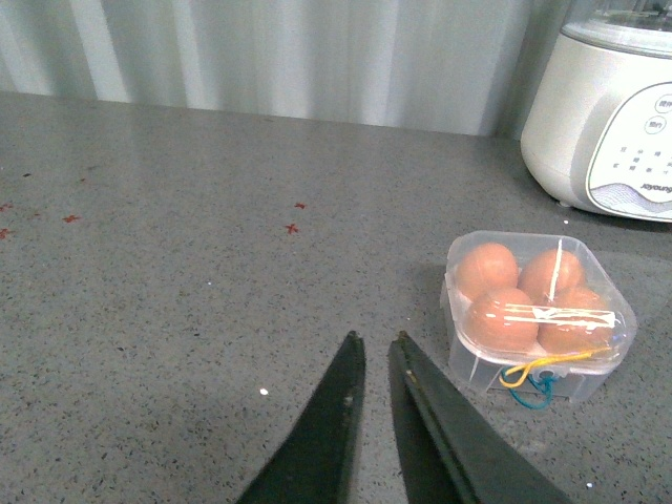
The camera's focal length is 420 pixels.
Operator: Compared to point x=653, y=54, how much farther from the lens is point x=557, y=217? Answer in cm. A rough figure will do. Just the number.
Robot: 10
Operator: Which one is closer up, point x=531, y=144 or point x=32, y=118?
Robot: point x=531, y=144
Operator: Give me the depth of point x=452, y=418. Answer in cm. A rough figure will do. Just the number.
Robot: 7
Operator: Looking at this photo, what's the depth of point x=204, y=375? Answer in cm. A rough figure will do. Just the number.
Robot: 26
